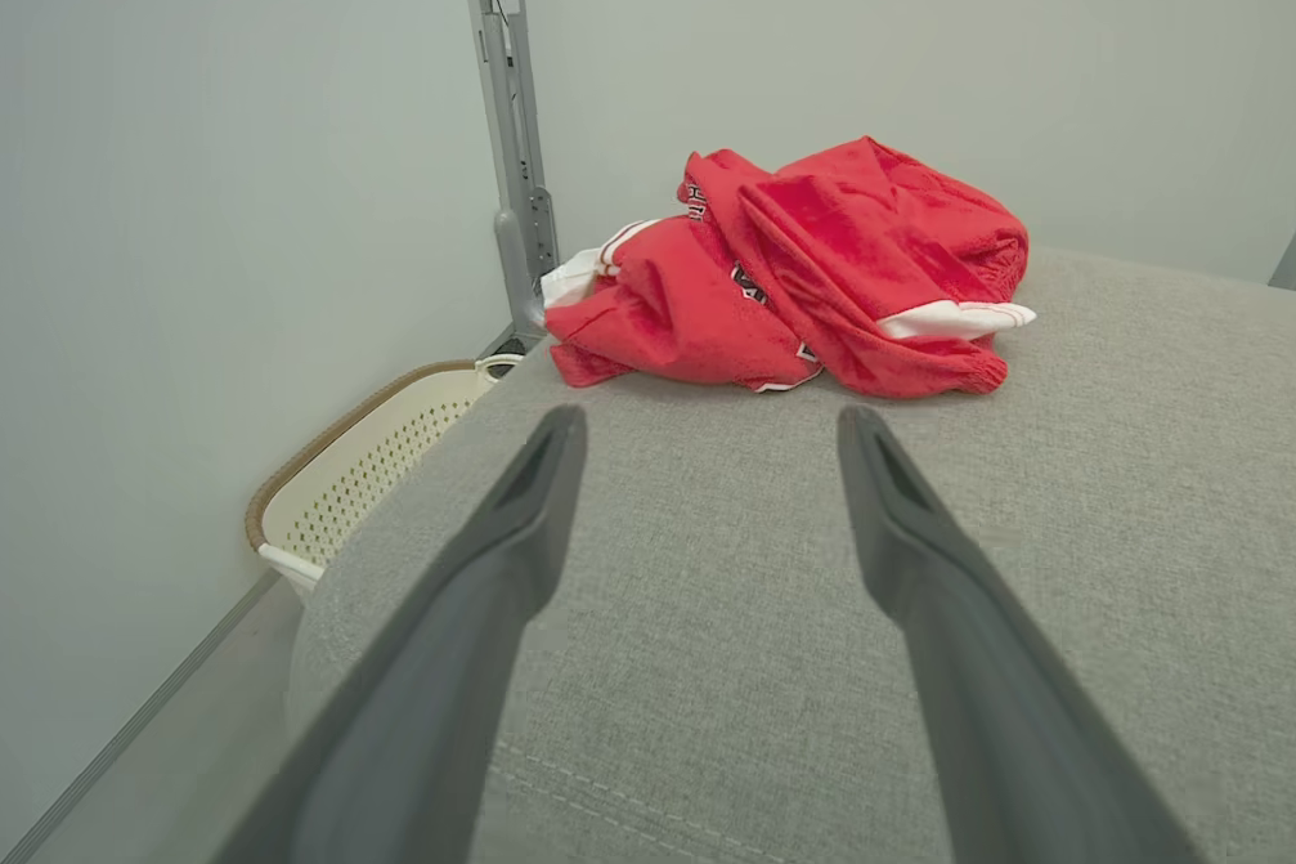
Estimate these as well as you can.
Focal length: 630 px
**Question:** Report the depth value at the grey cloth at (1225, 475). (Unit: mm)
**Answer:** 273 millimeters

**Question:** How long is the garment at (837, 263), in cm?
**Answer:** 28.0 centimeters

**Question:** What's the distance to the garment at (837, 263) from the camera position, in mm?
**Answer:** 316 millimeters

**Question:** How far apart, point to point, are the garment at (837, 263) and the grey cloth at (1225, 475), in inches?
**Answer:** 7.8 inches

